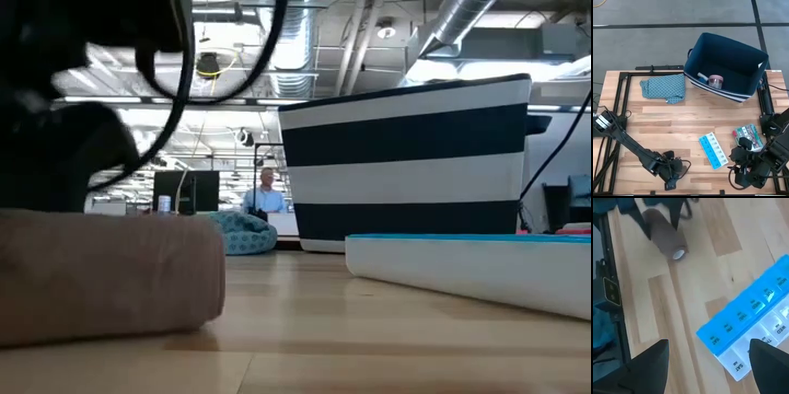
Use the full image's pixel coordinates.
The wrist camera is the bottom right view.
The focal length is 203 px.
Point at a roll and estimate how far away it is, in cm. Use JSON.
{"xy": [666, 239], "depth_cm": 35.2}
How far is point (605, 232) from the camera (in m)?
0.420
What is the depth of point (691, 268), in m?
0.365
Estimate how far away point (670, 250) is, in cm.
35.5
